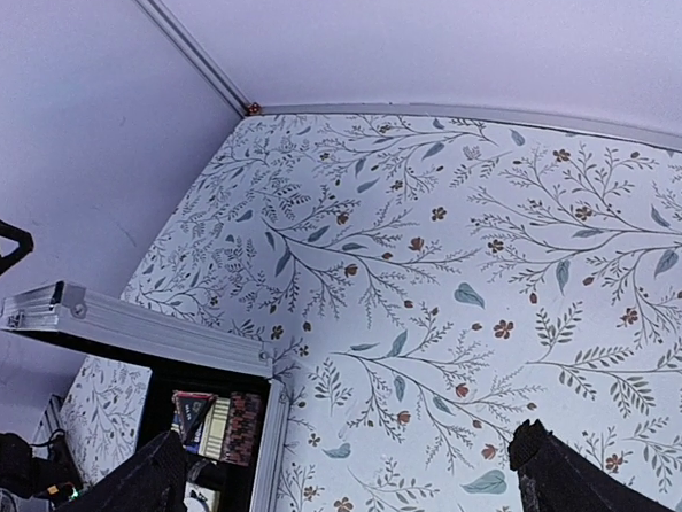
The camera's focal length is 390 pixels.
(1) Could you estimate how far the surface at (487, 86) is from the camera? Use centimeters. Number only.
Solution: 41.8
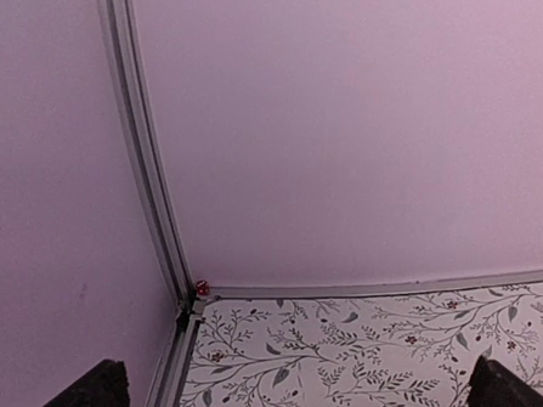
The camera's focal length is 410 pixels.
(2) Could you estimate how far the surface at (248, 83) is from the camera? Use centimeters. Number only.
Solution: 47.9
